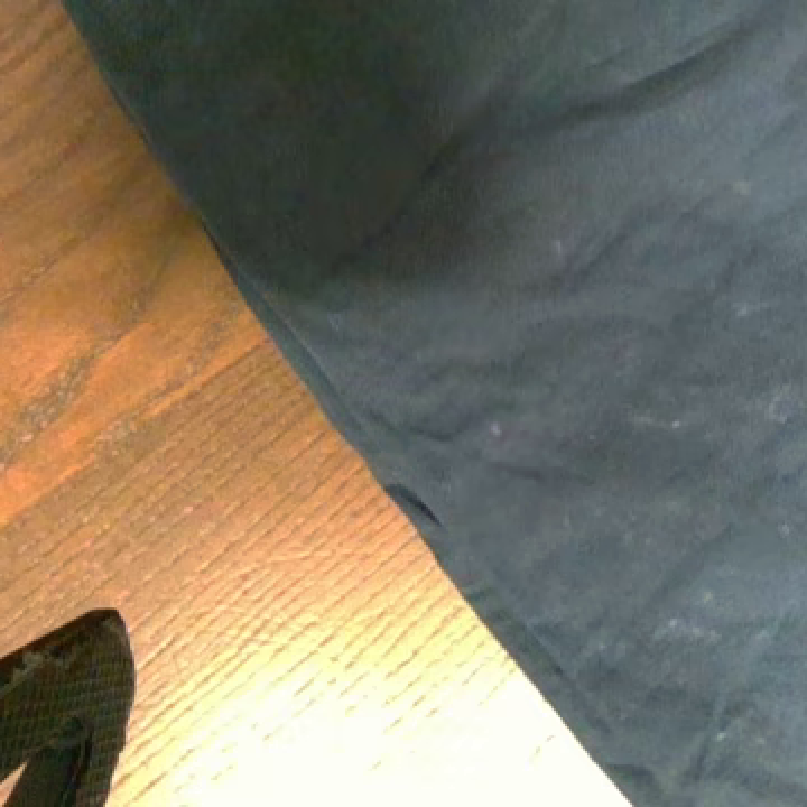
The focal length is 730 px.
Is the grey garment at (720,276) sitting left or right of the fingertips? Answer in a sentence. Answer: For alignment with the grey garment at (720,276), the direction of travel is right.
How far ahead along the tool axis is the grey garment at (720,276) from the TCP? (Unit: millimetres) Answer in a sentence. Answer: The fingertips would draw level with the grey garment at (720,276) after a forward move of 135 mm.
